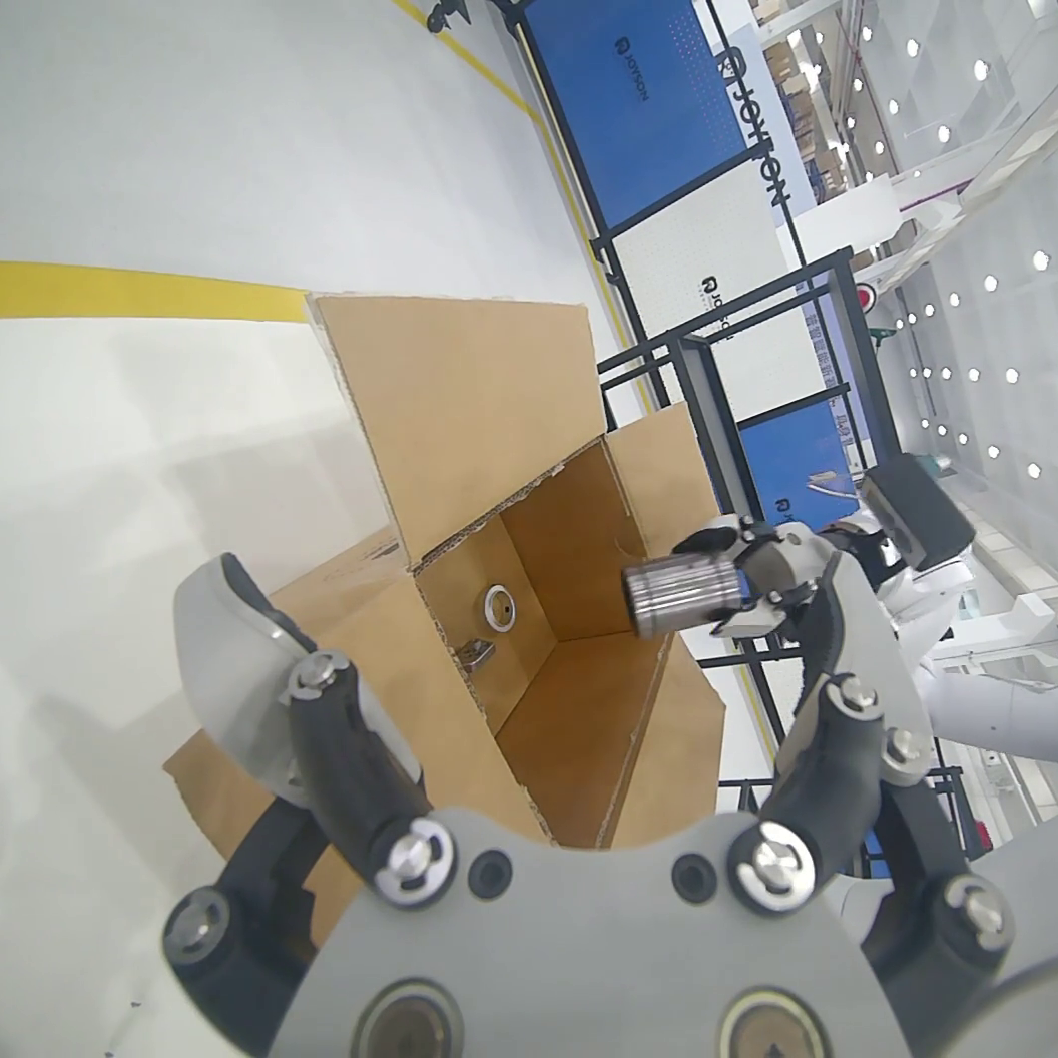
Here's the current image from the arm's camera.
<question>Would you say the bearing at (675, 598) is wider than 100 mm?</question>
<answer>No</answer>
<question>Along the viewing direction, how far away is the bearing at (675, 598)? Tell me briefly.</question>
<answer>321 mm, roughly.</answer>
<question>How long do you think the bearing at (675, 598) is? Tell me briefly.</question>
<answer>Best guess, 82 mm.</answer>
